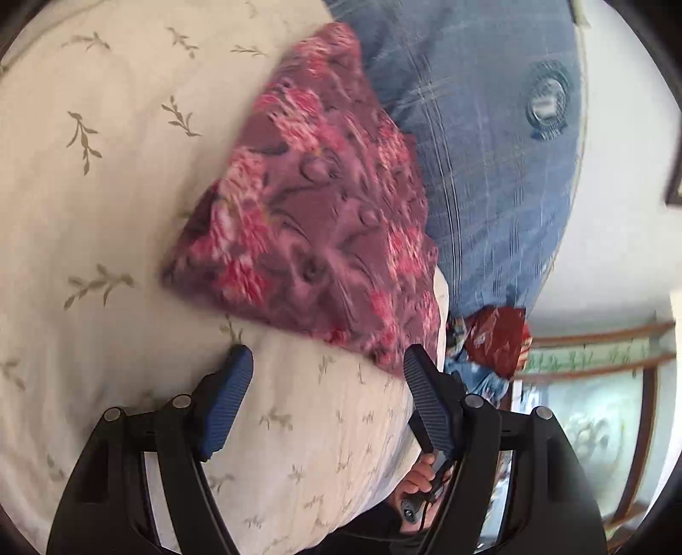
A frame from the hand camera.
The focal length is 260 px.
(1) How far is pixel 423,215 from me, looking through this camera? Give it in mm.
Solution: 365 millimetres
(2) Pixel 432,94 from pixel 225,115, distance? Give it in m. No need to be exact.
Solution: 0.29 metres
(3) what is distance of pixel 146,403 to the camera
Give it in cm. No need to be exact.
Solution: 7 centimetres
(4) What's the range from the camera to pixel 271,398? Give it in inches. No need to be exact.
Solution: 5 inches
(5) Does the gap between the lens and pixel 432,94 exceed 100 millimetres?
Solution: yes
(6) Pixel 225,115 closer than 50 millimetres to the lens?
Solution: no
